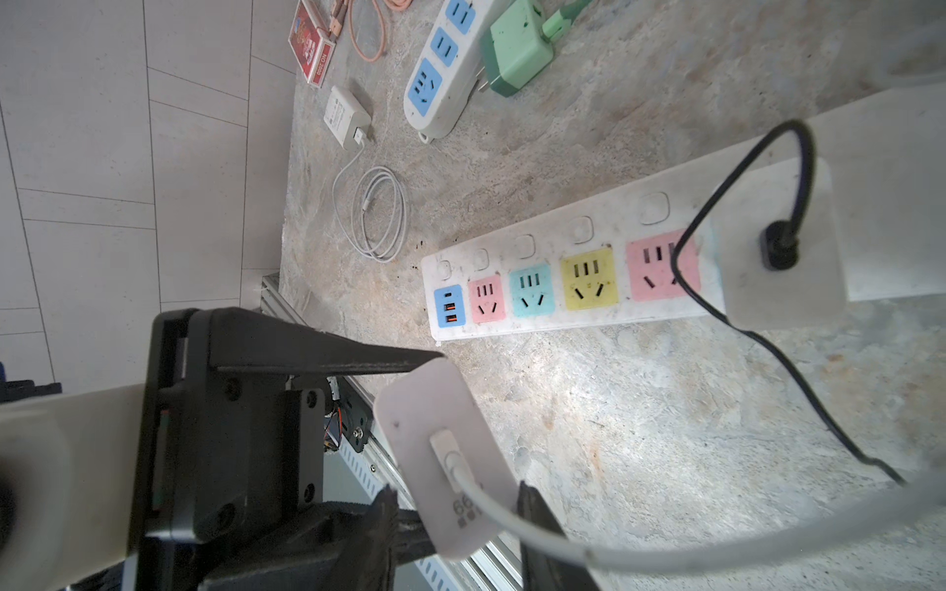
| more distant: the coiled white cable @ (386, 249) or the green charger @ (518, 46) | The coiled white cable. |
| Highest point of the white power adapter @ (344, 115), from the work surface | 0.028 m. |
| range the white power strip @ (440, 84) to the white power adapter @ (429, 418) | 0.294 m. |
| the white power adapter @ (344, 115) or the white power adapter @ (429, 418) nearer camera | The white power adapter @ (429, 418). |
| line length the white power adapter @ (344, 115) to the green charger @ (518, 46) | 0.249 m. |
